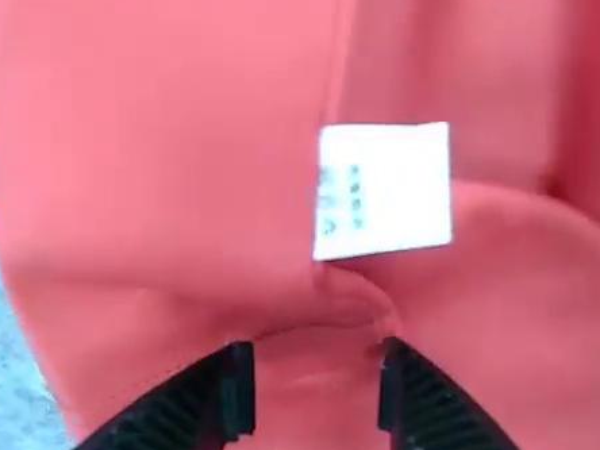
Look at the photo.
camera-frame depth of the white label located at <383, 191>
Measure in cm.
12.5 cm
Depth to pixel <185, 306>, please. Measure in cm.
13.6 cm
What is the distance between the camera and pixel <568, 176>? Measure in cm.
12.4 cm
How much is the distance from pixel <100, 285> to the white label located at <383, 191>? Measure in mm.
63 mm
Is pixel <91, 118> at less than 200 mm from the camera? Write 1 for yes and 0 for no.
1
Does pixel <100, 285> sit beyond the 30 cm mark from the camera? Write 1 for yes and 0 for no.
0
